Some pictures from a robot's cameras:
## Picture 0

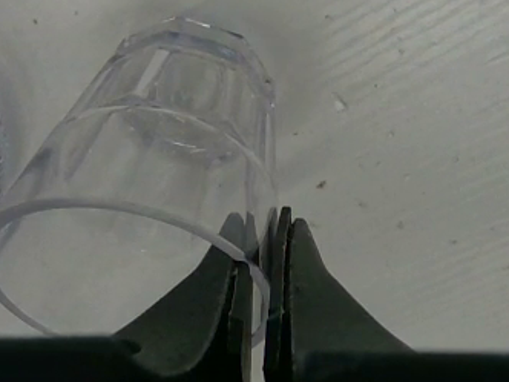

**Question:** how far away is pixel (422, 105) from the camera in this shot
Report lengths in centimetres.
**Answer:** 18.5 centimetres, roughly.

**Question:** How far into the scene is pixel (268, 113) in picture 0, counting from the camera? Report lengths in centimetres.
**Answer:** The depth is 18.1 centimetres.

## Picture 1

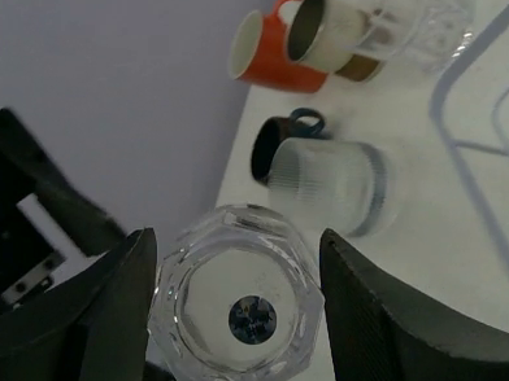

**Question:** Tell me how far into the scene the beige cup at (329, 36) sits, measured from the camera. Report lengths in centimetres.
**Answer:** Maybe 47.4 centimetres.

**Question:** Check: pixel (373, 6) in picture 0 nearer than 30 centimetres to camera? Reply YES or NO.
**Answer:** YES

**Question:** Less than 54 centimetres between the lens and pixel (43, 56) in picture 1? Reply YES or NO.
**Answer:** NO

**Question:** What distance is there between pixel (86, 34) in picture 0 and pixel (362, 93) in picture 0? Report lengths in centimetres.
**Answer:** Approximately 8.6 centimetres.

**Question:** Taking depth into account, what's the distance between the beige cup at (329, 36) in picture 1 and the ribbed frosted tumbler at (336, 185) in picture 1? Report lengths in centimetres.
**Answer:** Around 14.5 centimetres, point to point.

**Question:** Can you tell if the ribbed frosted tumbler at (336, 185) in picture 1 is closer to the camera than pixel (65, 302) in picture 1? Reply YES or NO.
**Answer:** NO

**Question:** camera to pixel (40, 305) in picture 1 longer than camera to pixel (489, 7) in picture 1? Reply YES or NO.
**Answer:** NO

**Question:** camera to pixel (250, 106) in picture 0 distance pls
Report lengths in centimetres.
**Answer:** Roughly 16.7 centimetres.

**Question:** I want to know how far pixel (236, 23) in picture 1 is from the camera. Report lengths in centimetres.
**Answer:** Approximately 84.0 centimetres.

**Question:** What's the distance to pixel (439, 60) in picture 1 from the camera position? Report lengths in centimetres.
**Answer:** 42.4 centimetres, roughly.

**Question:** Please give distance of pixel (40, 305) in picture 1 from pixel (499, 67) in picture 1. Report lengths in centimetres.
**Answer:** Around 37.6 centimetres, point to point.

